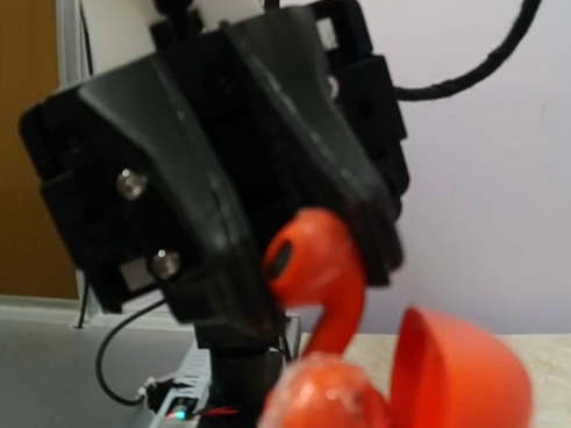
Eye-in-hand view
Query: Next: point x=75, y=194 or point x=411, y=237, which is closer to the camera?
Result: point x=75, y=194
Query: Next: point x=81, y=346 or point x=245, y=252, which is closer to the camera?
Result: point x=245, y=252
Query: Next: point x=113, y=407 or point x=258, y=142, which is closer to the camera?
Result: point x=258, y=142
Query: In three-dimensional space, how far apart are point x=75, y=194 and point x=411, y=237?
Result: around 67.4 cm
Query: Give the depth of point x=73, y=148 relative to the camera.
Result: around 14.2 cm
